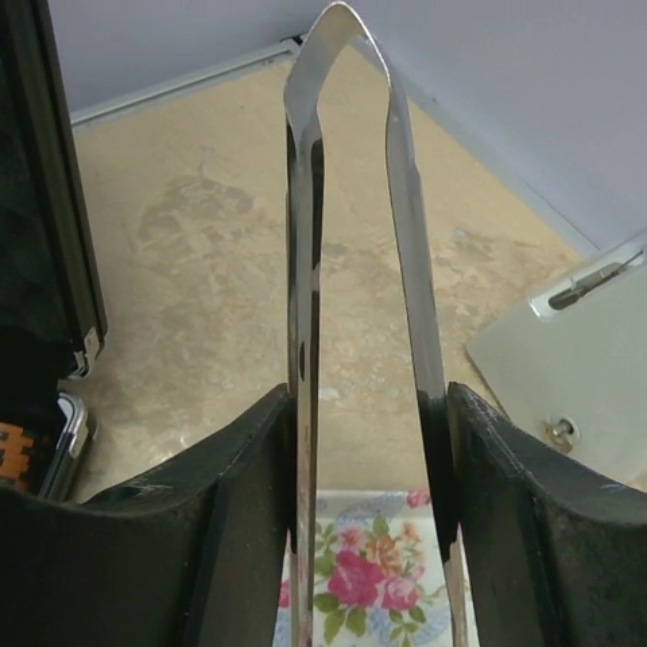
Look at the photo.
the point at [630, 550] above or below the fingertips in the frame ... below
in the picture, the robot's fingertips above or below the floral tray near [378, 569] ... above
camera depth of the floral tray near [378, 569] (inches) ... 9.8
